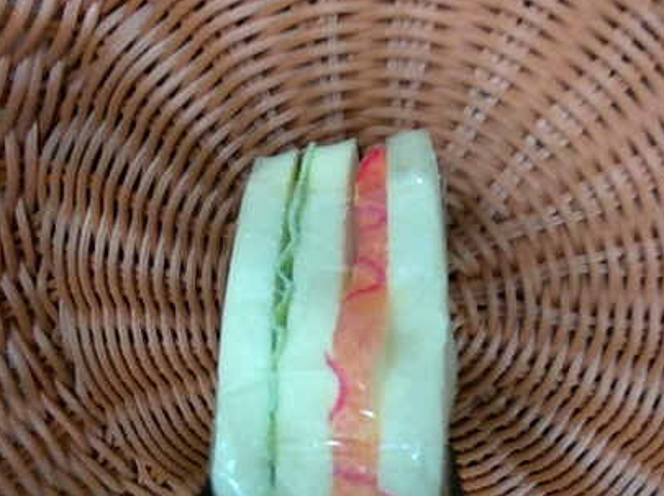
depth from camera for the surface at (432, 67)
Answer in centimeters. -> 17.1 cm
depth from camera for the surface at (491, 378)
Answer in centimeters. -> 18.7 cm
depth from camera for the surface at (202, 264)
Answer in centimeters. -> 19.5 cm
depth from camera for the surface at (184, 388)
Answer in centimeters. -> 20.6 cm
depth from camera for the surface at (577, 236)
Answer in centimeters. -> 17.1 cm
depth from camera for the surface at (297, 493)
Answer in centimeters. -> 11.7 cm
